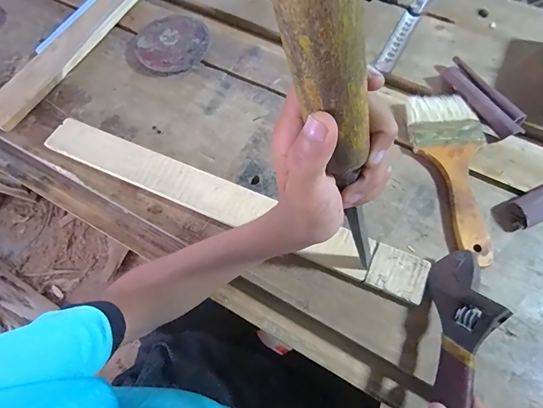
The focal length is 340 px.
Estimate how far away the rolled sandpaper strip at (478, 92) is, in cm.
36.7
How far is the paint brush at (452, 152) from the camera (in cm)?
33.8
